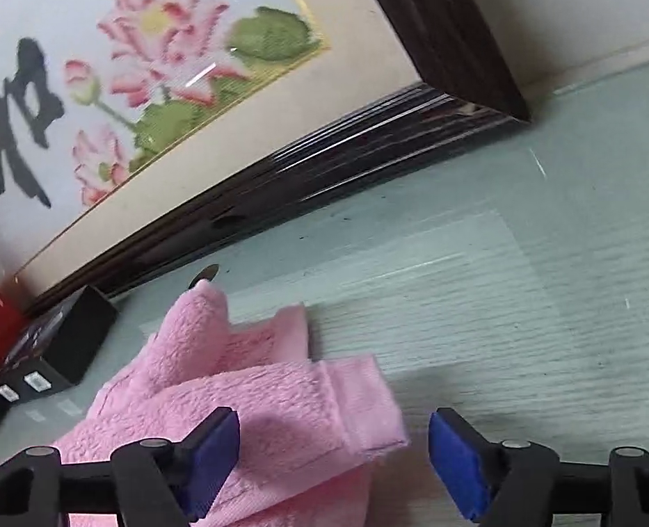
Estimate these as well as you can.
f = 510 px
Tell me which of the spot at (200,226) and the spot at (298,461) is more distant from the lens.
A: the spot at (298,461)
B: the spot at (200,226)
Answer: B
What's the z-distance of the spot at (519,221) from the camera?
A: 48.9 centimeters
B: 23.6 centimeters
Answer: B
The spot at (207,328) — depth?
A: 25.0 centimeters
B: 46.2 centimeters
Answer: A
